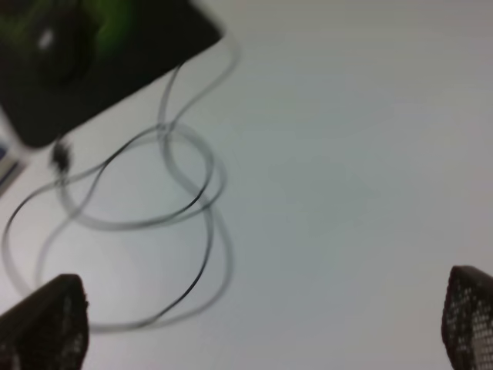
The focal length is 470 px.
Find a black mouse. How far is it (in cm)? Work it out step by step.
Position in the image: (64, 35)
Edge pixels: (34, 43), (94, 46)
Size in the image = √((94 − 34)² + (46 − 43)²) = 60 px
Physical size ≈ 6.3 cm
Depth = focal length × physical size ÷ size in the image = 470 × 6.3 ÷ 60 = 49.4 cm
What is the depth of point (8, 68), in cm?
52.7
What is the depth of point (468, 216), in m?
0.424
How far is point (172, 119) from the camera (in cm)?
49.6
